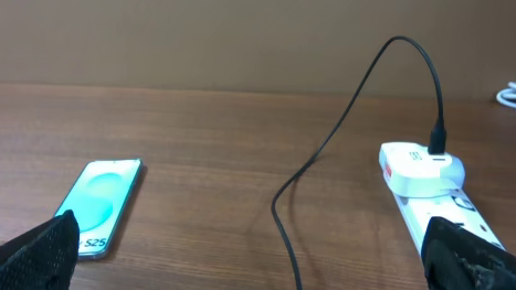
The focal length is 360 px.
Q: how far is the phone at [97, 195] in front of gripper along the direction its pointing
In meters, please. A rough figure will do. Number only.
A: 0.23
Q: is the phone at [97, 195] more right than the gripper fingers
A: no
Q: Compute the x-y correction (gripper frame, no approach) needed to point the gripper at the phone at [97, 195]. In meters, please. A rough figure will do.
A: left 0.17 / down 0.18
